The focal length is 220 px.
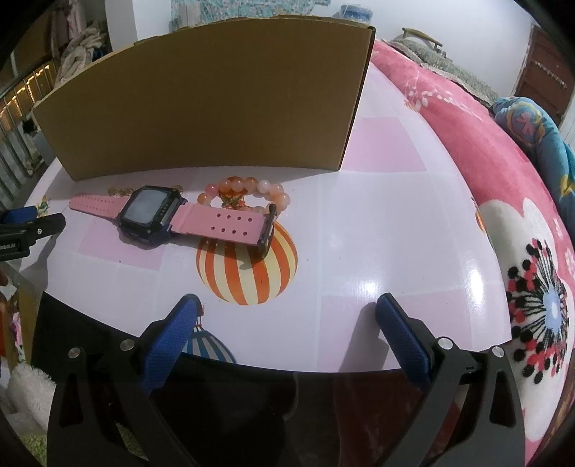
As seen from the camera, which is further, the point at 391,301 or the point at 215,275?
the point at 215,275

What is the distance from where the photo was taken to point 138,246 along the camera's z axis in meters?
0.129

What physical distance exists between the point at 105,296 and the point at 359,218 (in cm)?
18.3

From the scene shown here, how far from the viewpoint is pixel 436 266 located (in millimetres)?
118

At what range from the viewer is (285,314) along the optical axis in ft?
0.367

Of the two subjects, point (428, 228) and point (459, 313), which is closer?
point (459, 313)

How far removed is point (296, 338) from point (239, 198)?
0.098 meters

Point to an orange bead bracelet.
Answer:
[248, 193]

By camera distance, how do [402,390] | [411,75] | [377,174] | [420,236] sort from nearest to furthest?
[402,390], [420,236], [377,174], [411,75]

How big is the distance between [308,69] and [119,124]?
14.2 centimetres

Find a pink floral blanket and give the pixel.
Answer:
(503, 215)

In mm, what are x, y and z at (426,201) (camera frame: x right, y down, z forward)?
(109, -27, 144)

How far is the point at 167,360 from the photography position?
0.068 m

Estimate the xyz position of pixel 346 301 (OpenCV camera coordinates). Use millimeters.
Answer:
(34, 36, 115)

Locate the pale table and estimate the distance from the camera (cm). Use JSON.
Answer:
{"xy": [377, 230], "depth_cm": 13.6}

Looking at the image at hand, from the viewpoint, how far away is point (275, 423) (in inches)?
3.21

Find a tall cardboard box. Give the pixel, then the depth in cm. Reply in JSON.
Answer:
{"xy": [216, 104], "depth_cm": 11.7}

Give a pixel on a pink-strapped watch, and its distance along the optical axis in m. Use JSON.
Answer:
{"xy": [173, 217], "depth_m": 0.126}

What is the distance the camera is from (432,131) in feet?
0.665

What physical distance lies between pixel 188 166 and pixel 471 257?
232 millimetres

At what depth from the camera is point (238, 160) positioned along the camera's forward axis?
0.162 m

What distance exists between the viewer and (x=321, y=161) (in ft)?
0.525
